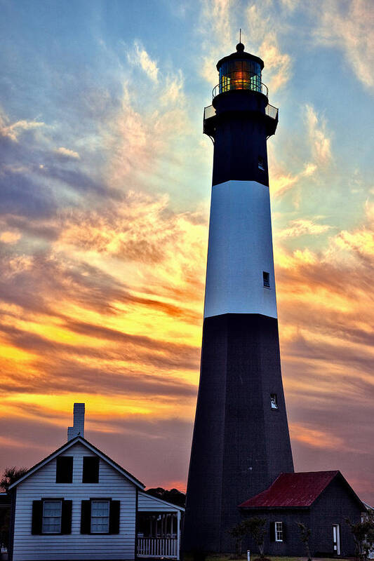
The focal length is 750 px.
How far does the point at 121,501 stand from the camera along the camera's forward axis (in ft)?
120

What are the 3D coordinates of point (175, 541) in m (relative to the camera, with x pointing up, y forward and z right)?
(-13.37, 38.34, -0.57)

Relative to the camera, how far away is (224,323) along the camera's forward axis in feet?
154

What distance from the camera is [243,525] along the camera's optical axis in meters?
41.7

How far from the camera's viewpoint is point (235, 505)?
144ft

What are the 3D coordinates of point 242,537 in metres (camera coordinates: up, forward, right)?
(-14.72, 42.91, 3.17)

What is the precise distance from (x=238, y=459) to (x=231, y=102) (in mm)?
23770

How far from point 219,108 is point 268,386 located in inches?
762

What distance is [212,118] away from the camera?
52.0 meters

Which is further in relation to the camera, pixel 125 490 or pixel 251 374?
pixel 251 374

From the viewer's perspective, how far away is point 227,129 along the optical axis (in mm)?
50938

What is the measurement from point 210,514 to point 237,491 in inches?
84.2

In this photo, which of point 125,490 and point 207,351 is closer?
point 125,490

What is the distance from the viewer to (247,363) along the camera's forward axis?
4622cm

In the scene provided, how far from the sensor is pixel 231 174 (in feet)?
163

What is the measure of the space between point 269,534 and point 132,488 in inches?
391

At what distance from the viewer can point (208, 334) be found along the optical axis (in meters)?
48.0

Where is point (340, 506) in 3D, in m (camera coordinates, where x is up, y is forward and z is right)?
(-12.86, 42.62, 8.74)

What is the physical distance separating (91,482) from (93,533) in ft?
7.82

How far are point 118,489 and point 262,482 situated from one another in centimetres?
1115

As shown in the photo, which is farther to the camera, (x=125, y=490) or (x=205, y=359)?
(x=205, y=359)
